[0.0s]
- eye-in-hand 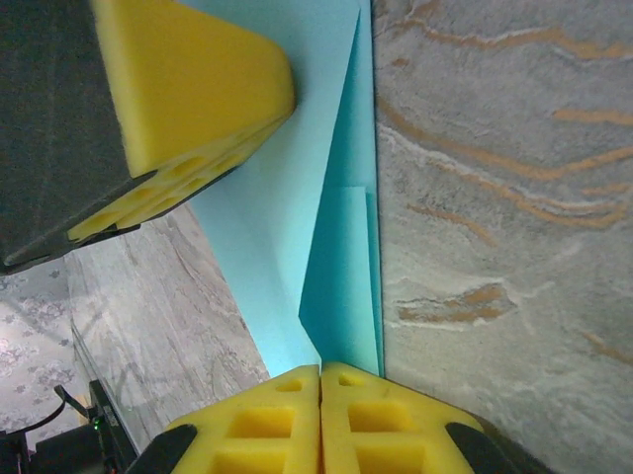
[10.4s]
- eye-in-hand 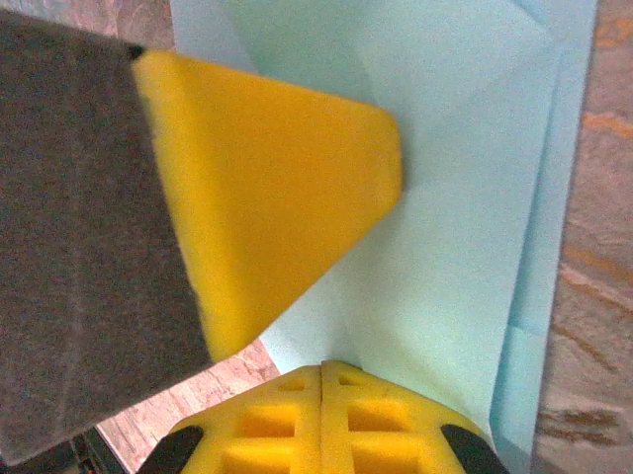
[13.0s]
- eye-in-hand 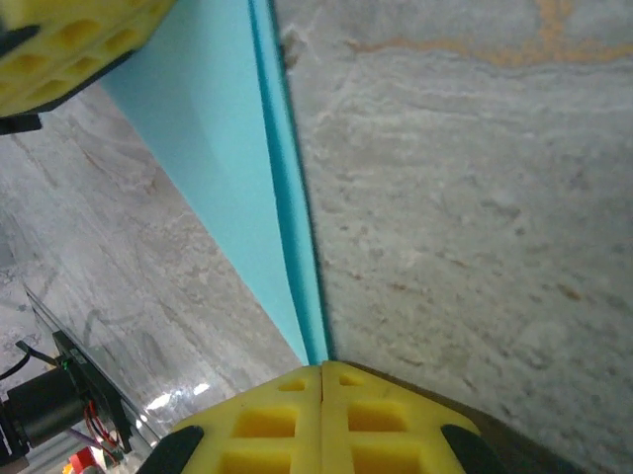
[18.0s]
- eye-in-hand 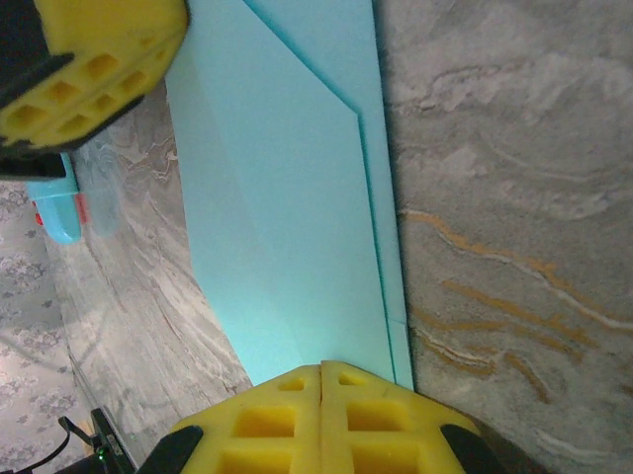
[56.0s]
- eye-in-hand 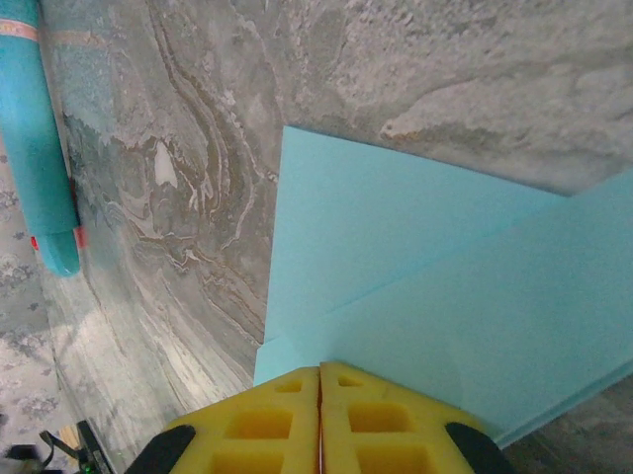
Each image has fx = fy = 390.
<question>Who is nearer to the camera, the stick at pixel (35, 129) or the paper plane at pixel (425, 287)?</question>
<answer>The paper plane</answer>
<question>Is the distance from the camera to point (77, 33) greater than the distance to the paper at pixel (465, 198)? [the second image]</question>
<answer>No</answer>
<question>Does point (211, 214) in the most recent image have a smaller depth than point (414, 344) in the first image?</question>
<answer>No</answer>
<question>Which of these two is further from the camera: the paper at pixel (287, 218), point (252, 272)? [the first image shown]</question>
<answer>Point (252, 272)</answer>
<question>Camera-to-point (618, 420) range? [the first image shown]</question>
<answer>0.052 m</answer>
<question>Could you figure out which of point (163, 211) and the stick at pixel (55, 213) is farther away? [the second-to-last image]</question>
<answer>The stick at pixel (55, 213)</answer>
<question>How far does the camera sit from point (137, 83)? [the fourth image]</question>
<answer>0.125 m</answer>
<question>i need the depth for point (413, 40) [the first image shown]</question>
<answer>0.069 m</answer>
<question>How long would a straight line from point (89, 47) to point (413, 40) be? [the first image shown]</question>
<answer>0.057 m</answer>
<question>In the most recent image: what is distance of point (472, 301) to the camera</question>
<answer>0.064 m</answer>
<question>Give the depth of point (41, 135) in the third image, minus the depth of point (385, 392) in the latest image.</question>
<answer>0.155 m</answer>
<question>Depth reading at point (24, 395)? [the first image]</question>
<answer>0.602 m</answer>
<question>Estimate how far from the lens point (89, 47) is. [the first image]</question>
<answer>0.066 m</answer>
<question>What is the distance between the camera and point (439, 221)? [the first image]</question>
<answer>0.070 m</answer>
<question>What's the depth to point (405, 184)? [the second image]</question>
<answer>0.067 m</answer>
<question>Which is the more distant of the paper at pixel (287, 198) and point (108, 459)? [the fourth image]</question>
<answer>Point (108, 459)</answer>
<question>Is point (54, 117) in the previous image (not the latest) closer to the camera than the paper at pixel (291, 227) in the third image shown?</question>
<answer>No</answer>
